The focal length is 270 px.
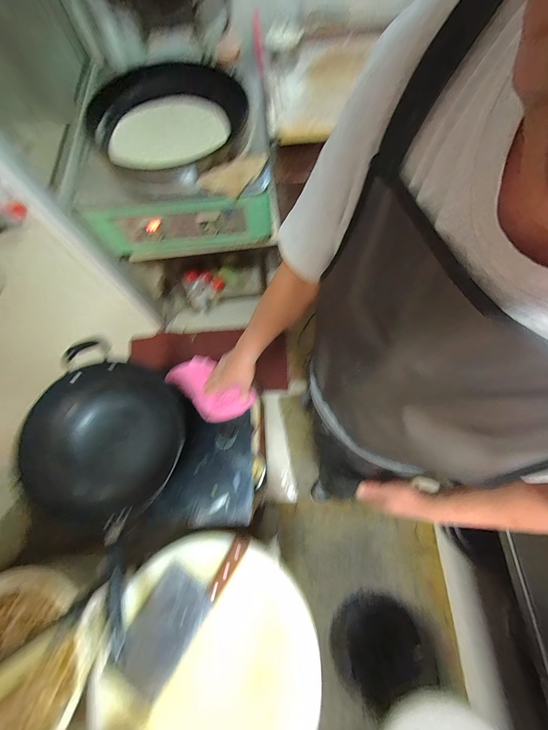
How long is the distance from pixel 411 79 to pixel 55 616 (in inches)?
32.98

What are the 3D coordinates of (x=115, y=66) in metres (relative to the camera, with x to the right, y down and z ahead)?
(-0.688, -1.295, 1.156)

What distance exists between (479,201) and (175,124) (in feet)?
3.472

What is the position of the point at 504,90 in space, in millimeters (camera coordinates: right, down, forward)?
(123, -147, 142)

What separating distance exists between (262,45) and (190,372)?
110.6 cm

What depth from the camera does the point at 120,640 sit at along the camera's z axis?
1.372 feet

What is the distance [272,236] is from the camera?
1030 mm

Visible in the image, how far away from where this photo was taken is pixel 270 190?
85.0 centimetres

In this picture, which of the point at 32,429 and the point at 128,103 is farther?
the point at 128,103

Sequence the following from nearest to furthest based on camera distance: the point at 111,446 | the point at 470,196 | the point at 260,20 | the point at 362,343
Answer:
1. the point at 470,196
2. the point at 362,343
3. the point at 111,446
4. the point at 260,20

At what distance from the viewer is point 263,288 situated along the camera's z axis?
1.566m

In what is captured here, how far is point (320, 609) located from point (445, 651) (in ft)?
1.631

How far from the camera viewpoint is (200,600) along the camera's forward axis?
52.2 cm

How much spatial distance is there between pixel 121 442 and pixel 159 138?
907mm

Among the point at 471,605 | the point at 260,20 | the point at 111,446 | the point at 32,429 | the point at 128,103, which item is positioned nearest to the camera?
the point at 32,429

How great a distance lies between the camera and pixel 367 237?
0.246 metres

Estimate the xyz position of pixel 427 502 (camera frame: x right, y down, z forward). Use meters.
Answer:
(0.259, 0.232, 0.450)

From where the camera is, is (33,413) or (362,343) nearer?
(362,343)

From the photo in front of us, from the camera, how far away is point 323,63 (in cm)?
95.3

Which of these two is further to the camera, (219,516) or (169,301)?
(169,301)

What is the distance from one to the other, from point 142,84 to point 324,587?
6.716 feet

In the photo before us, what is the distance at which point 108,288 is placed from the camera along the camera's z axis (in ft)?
4.061

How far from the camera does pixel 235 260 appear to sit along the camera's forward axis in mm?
1391
